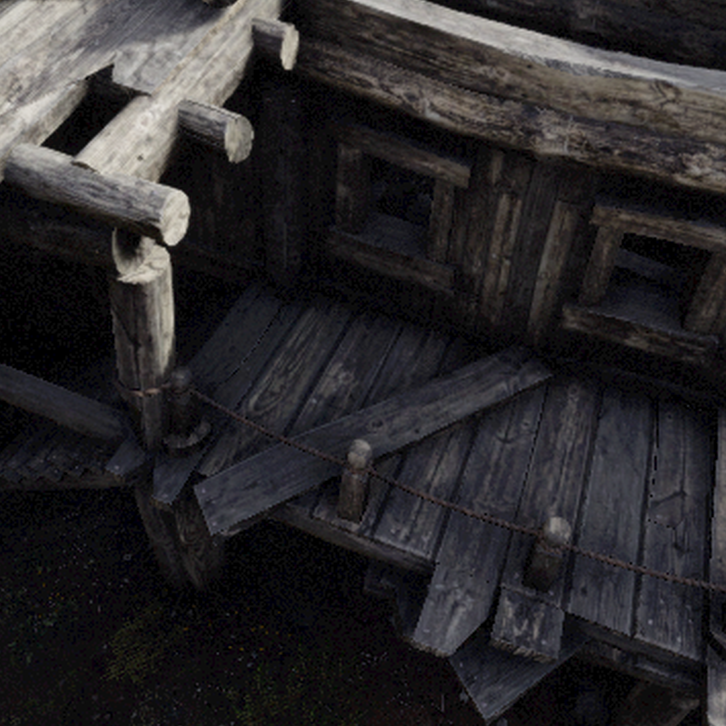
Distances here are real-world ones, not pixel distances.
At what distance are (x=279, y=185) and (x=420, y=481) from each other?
3007 mm

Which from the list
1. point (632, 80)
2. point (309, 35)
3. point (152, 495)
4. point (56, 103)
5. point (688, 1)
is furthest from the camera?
point (688, 1)

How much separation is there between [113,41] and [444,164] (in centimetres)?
268

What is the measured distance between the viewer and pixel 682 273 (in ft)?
25.5

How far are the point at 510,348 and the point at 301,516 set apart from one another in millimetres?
2576

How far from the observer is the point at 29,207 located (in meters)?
4.31

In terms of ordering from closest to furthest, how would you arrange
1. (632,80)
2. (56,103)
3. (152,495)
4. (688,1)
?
(56,103) → (632,80) → (152,495) → (688,1)

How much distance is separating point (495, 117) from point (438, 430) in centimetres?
275

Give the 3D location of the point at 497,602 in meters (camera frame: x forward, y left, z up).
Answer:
(5.19, -1.05, -1.78)

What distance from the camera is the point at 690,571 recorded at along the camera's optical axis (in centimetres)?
539

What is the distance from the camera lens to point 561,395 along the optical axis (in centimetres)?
637

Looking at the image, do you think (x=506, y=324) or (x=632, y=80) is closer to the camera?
(x=632, y=80)

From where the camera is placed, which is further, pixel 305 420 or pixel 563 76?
pixel 305 420

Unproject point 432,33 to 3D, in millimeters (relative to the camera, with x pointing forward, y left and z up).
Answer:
(4700, -536, 2526)

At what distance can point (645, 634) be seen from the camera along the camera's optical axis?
5.08m

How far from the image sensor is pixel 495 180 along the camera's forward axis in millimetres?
5438

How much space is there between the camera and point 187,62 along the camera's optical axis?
14.1 feet

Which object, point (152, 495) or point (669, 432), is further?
point (669, 432)

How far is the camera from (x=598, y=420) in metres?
6.22

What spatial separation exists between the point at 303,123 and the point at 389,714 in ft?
19.7

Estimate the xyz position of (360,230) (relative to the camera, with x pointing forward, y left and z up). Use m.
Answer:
(6.40, 0.01, 1.35)

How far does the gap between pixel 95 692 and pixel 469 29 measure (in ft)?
23.6

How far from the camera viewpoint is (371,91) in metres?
5.15
